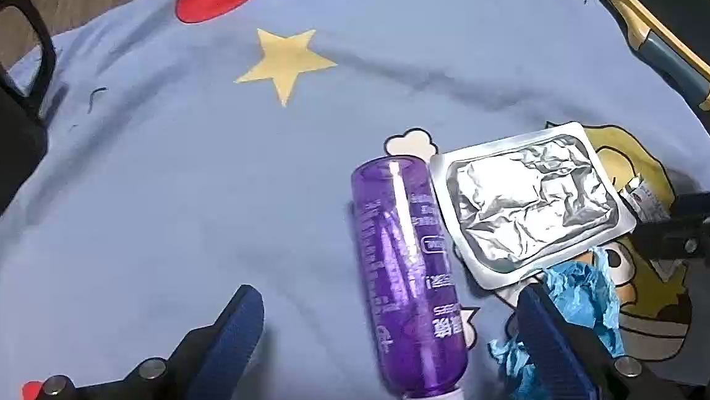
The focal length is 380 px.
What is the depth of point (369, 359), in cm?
14.3
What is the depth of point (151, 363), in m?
0.069
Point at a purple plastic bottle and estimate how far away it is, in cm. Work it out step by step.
Pixel: (414, 303)
Edges: (374, 325), (459, 310)
Apparent span = √((459 - 374)² + (325 - 310)²) = 86 px
Physical span ≈ 3.1 cm
Distance = focal length × physical span / apparent span = 380 × 3.1 / 86 = 13.7 cm
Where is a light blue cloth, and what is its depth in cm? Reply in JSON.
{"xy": [177, 189], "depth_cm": 16.2}
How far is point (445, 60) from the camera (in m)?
0.205
